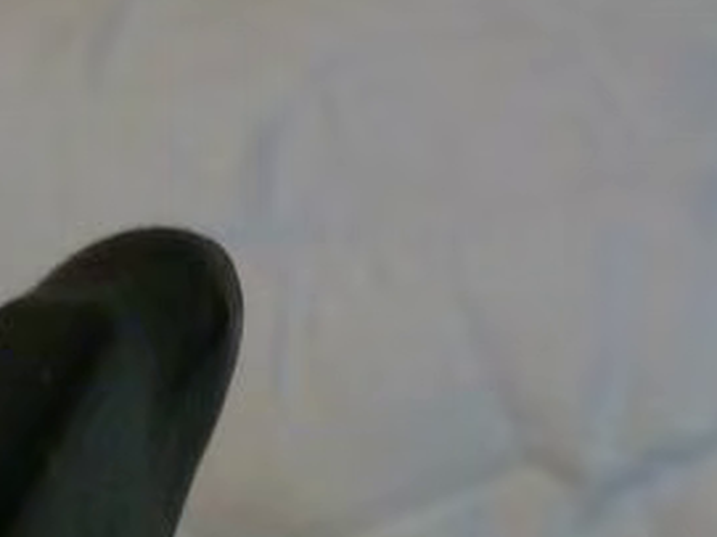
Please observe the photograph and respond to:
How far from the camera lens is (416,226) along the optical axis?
0.371 m

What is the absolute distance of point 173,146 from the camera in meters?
0.426

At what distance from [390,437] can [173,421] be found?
0.232m

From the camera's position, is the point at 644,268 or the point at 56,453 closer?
the point at 56,453

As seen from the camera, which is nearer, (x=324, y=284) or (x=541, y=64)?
(x=324, y=284)

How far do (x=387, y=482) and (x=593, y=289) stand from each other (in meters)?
0.089

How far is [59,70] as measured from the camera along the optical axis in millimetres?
475

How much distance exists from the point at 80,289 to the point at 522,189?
303mm

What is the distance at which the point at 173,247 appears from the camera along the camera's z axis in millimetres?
98

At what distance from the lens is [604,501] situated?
11.40 inches

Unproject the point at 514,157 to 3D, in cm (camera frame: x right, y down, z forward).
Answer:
(5.8, -4.1, 38.9)

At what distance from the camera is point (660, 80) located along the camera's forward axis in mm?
412

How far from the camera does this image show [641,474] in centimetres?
29.1

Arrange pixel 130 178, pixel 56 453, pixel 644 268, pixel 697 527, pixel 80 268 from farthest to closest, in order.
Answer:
pixel 130 178 → pixel 644 268 → pixel 697 527 → pixel 80 268 → pixel 56 453

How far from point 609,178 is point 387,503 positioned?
143 mm

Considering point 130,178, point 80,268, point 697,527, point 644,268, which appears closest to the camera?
point 80,268

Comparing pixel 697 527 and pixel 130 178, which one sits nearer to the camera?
pixel 697 527

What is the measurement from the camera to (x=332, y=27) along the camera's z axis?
474mm

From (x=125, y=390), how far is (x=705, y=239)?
29.7cm

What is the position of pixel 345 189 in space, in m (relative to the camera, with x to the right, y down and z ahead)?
(-0.004, -0.029, 0.391)

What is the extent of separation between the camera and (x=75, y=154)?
0.432m

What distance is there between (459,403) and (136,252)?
9.18 inches

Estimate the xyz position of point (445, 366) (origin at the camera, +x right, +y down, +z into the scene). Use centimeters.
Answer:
(2.7, 2.9, 32.8)
